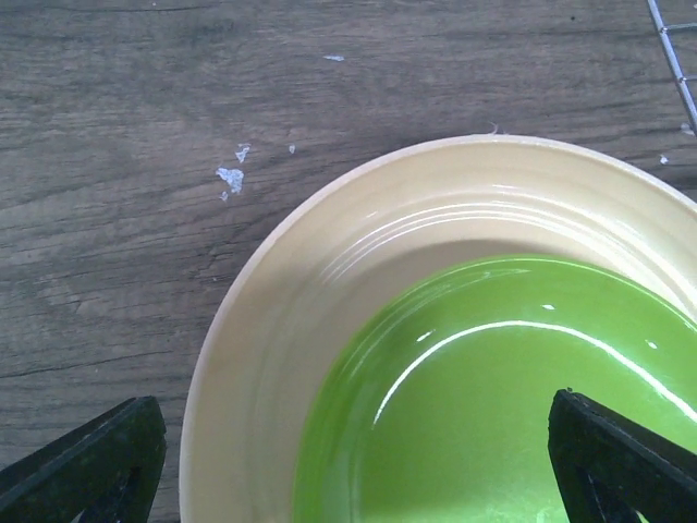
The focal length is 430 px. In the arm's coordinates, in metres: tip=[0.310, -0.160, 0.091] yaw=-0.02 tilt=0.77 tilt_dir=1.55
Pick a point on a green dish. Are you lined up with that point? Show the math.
Green dish: at (427, 422)
Where the gripper would land if lowered straight down: (355, 418)
Error right in the image ≈ 0.026 m
Error up in the image ≈ -0.001 m
Image right, in the arm's axes = (cos(yaw), sin(yaw)) = (cos(-0.02), sin(-0.02)) = (1.000, -0.020)
Image up, in the arm's axes = (-sin(yaw), cos(yaw)) = (0.020, 1.000)
Move = error right · image right + error up · image up = 0.026 · (1.000, -0.020) + (-0.001) · (0.020, 1.000) = (0.026, -0.002) m
New position = tip + move = (0.310, -0.160) + (0.026, -0.002) = (0.336, -0.162) m
Length of the move = √(0.026² + (-0.002)²) = 0.026 m
Lined up (within 0.02 m)? 0.026 ≥ 0.02, so no
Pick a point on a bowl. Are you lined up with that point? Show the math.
Bowl: at (433, 206)
Where the gripper would land if lowered straight down: (355, 418)
Error right in the image ≈ 0.028 m
Error up in the image ≈ 0.069 m
Image right, in the arm's axes = (cos(yaw), sin(yaw)) = (cos(-0.02), sin(-0.02)) = (1.000, -0.020)
Image up, in the arm's axes = (-sin(yaw), cos(yaw)) = (0.020, 1.000)
Move = error right · image right + error up · image up = 0.028 · (1.000, -0.020) + 0.069 · (0.020, 1.000) = (0.029, 0.068) m
New position = tip + move = (0.310, -0.160) + (0.029, 0.068) = (0.339, -0.092) m
Length of the move = √(0.029² + 0.068²) = 0.074 m
Lined up (within 0.02 m)? 0.074 ≥ 0.02, so no
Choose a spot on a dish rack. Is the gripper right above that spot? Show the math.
Dish rack: at (667, 32)
Where the gripper would land if lowered straight down: (355, 418)
Error right in the image ≈ 0.171 m
Error up in the image ≈ 0.195 m
Image right, in the arm's axes = (cos(yaw), sin(yaw)) = (cos(-0.02), sin(-0.02)) = (1.000, -0.020)
Image up, in the arm's axes = (-sin(yaw), cos(yaw)) = (0.020, 1.000)
Move = error right · image right + error up · image up = 0.171 · (1.000, -0.020) + 0.195 · (0.020, 1.000) = (0.175, 0.192) m
New position = tip + move = (0.310, -0.160) + (0.175, 0.192) = (0.485, 0.032) m
Length of the move = √(0.175² + 0.192²) = 0.260 m
Lined up (within 0.02 m)? 0.260 ≥ 0.02, so no
